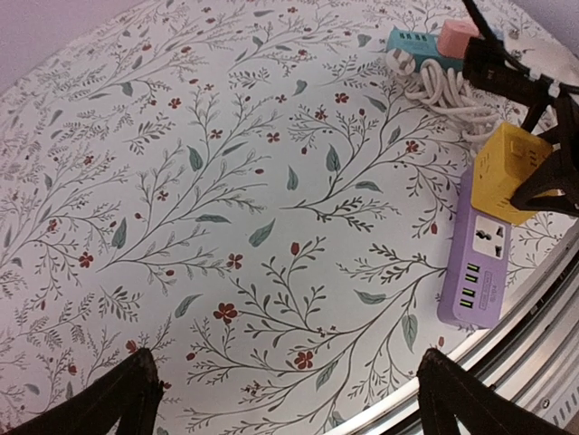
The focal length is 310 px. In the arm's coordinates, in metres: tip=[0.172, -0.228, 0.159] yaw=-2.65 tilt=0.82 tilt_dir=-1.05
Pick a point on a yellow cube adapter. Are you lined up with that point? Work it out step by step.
Yellow cube adapter: pixel (513, 153)
Where the gripper would land, going straight down: (294, 347)
Offset right in the image ≈ 0.173 m
Offset up in the image ≈ 0.128 m
Image right, in the arm's axes = (cos(yaw), sin(yaw)) = (cos(-2.65), sin(-2.65)) = (-0.882, -0.472)
Image up, in the arm's axes = (-sin(yaw), cos(yaw)) = (0.472, -0.882)
Move = offset right · image right + offset up · image up = 0.173 · (-0.882, -0.472) + 0.128 · (0.472, -0.882) = (-0.092, -0.195) m
Target = tip + move = (0.172, -0.228) + (-0.092, -0.195) = (0.080, -0.423) m
Distance to move = √((-0.092)² + (-0.195)²) = 0.216 m
Lined up (within 0.02 m)? 0.216 ≥ 0.02, so no
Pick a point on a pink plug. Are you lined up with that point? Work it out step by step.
Pink plug: pixel (457, 32)
Where the gripper would land, going straight down: (294, 347)
Offset right in the image ≈ 0.193 m
Offset up in the image ≈ 0.310 m
Image right, in the arm's axes = (cos(yaw), sin(yaw)) = (cos(-2.65), sin(-2.65)) = (-0.882, -0.472)
Image up, in the arm's axes = (-sin(yaw), cos(yaw)) = (0.472, -0.882)
Move = offset right · image right + offset up · image up = 0.193 · (-0.882, -0.472) + 0.310 · (0.472, -0.882) = (-0.024, -0.365) m
Target = tip + move = (0.172, -0.228) + (-0.024, -0.365) = (0.148, -0.593) m
Distance to move = √((-0.024)² + (-0.365)²) = 0.366 m
Lined up (within 0.02 m)? 0.366 ≥ 0.02, so no
